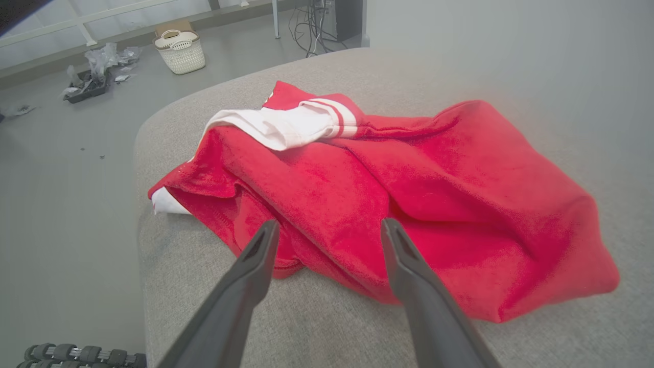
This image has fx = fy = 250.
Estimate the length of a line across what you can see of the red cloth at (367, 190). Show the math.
Real size ≈ 23.5 cm
Edge pixels: (192, 159), (598, 231)
Size in the image = sqrt((598 - 192)^2 + (231 - 159)^2) = 412 px
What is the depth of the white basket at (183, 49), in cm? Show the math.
Real size ≈ 19.9 cm
Edge pixels: (162, 56), (200, 44)
Size in the image = sqrt((200 - 162)^2 + (56 - 44)^2) = 40 px
Depth = focal length * real size / size in the image = 250 * 19.9 / 40 = 124.4 cm
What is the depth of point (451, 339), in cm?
6.0
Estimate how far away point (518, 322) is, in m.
0.141
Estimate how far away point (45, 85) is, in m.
1.456
